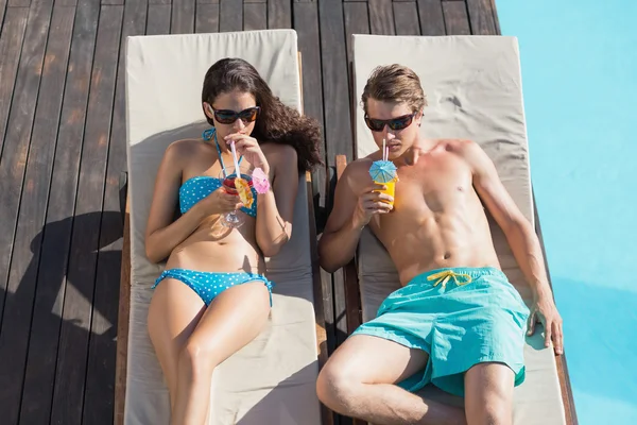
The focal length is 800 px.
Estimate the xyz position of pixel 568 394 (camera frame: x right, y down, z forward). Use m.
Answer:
(1.09, 0.79, 3.47)

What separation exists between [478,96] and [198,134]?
5.02 feet

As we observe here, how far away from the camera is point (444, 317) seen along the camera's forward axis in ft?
10.8

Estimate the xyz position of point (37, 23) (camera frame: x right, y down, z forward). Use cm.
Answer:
(-195, -131, 554)

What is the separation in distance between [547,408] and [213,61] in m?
2.48

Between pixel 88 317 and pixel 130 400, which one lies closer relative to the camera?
pixel 130 400

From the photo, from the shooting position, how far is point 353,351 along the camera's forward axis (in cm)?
316

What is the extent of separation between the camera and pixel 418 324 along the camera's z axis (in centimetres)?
328

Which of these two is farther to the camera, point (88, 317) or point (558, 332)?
point (88, 317)

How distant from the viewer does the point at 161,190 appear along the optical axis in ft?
12.2

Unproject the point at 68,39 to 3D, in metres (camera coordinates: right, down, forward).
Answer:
(-1.72, -1.18, 5.48)

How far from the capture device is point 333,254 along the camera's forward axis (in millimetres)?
3734

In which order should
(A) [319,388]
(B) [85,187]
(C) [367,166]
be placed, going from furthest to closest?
(B) [85,187] → (C) [367,166] → (A) [319,388]

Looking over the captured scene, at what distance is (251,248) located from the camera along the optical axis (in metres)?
3.61

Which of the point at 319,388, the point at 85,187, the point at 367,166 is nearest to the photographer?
the point at 319,388

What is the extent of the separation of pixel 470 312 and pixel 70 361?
216 cm

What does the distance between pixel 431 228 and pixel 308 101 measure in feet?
6.31

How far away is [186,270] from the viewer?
3.45m

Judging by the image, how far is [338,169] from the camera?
4133 millimetres

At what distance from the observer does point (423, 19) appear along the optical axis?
5.59 metres

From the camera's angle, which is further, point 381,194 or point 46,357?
point 46,357

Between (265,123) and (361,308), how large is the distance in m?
0.99

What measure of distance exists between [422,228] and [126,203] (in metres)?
1.51
